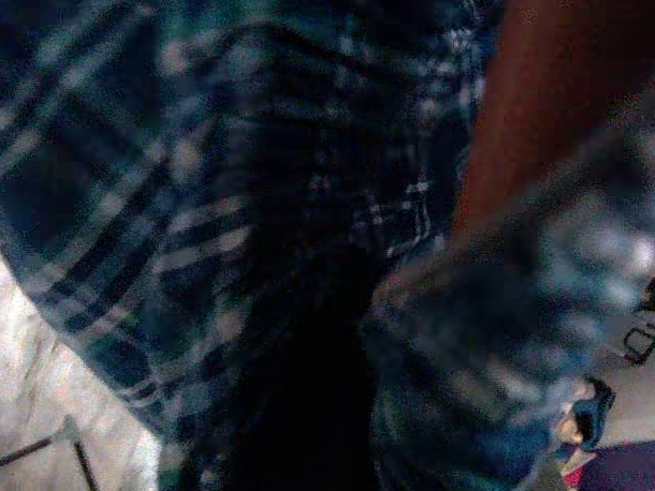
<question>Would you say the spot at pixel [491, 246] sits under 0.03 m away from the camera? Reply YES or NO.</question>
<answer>NO.</answer>
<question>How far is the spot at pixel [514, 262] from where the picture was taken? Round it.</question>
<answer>About 0.06 m.</answer>
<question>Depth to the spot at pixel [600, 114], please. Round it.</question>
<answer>About 0.06 m.</answer>
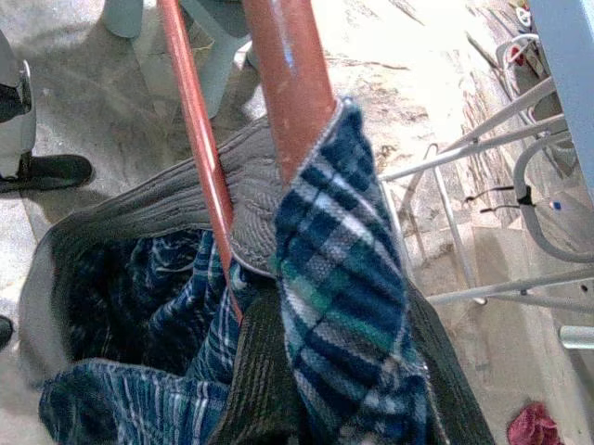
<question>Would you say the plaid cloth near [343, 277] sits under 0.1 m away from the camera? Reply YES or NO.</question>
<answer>YES.</answer>
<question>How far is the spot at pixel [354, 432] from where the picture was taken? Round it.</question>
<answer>About 0.05 m.</answer>
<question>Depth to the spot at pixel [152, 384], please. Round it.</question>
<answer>About 0.11 m.</answer>
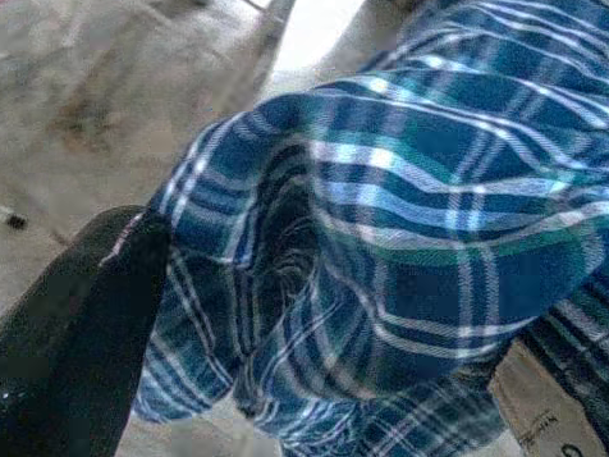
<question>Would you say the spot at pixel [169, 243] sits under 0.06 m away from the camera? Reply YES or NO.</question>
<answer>NO.</answer>
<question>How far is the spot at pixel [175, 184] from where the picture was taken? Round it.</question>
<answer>About 0.10 m.</answer>
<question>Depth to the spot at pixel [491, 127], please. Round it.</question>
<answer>About 0.08 m.</answer>
